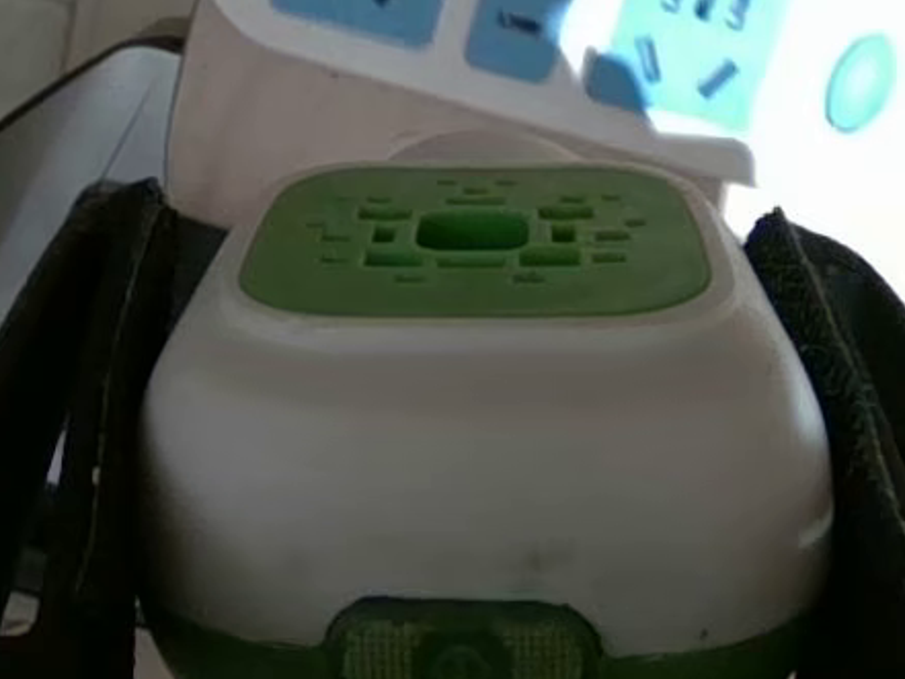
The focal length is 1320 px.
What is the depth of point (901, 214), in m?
0.306
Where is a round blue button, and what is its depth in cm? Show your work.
Location: (862, 72)
Edges: (840, 132), (882, 34)
Size in the image = √((882 − 840)² + (132 − 34)²) = 107 px
True size ≈ 2.2 cm
Distance from the camera = focal length × true size ÷ size in the image = 1320 × 2.2 ÷ 107 = 27.1 cm
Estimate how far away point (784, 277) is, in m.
0.105
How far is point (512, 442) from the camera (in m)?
0.081
